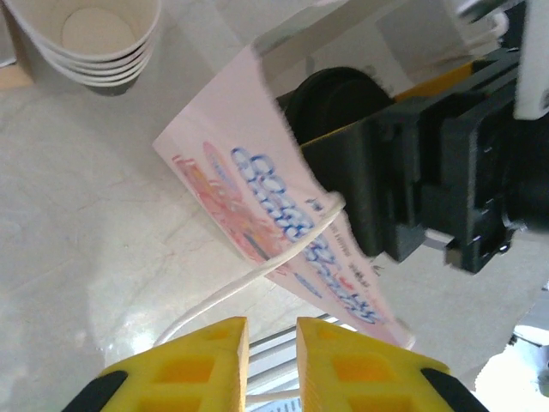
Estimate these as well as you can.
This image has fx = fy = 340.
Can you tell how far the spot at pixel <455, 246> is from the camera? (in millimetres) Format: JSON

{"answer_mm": 120}

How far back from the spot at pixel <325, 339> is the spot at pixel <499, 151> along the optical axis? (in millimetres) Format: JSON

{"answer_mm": 32}

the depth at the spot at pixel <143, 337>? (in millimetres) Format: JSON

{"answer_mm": 407}

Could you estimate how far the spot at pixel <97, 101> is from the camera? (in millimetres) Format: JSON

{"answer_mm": 365}

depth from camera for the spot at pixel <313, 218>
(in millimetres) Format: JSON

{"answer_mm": 155}

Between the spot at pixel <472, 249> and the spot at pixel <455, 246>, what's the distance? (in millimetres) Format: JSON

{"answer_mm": 6}

